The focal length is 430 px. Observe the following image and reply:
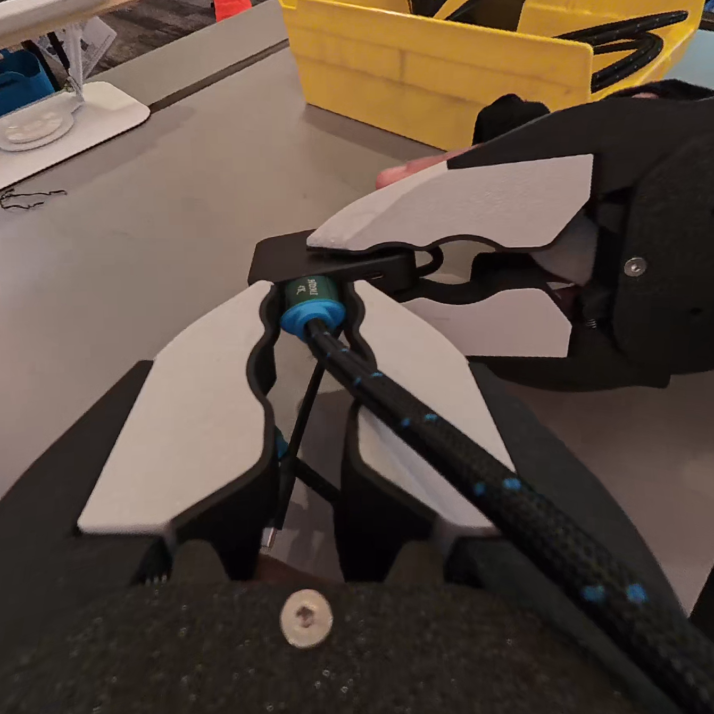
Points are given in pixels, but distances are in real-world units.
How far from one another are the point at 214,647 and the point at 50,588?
2.5 cm

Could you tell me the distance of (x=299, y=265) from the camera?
0.148 metres

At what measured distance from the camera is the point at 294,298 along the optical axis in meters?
0.125

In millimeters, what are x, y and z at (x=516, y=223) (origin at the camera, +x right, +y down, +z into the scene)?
(48, -43, 138)

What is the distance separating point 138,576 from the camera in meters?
0.057

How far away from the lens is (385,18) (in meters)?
0.307

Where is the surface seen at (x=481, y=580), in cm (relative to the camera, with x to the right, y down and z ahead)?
(1.5, 2.9, 6.1)

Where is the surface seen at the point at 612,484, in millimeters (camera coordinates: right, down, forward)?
(114, 57, 217)

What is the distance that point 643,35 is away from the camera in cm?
34.4

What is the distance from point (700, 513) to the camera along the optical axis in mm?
210

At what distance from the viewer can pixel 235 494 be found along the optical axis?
6.7 cm

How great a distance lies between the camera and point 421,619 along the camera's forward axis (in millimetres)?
53

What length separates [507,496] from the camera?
0.215ft
